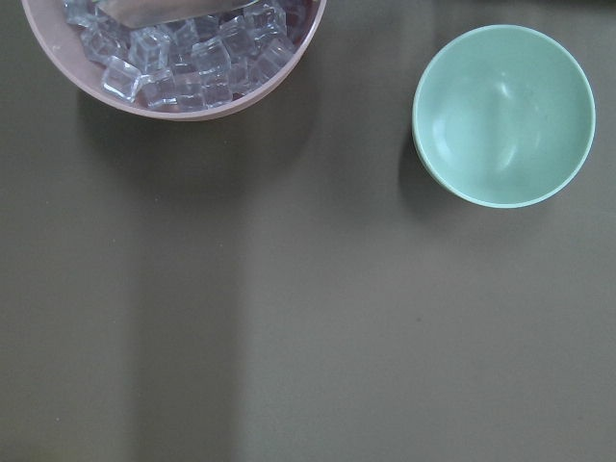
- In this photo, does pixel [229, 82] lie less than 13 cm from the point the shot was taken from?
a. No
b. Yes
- a. No
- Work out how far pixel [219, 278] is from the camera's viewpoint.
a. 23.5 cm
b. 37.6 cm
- b. 37.6 cm
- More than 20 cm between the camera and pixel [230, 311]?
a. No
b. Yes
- b. Yes
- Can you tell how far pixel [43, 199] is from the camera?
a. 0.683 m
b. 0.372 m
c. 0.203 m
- b. 0.372 m
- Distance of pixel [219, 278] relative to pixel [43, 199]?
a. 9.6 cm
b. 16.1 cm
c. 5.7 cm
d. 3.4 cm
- b. 16.1 cm
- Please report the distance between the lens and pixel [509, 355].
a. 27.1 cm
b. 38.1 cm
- b. 38.1 cm
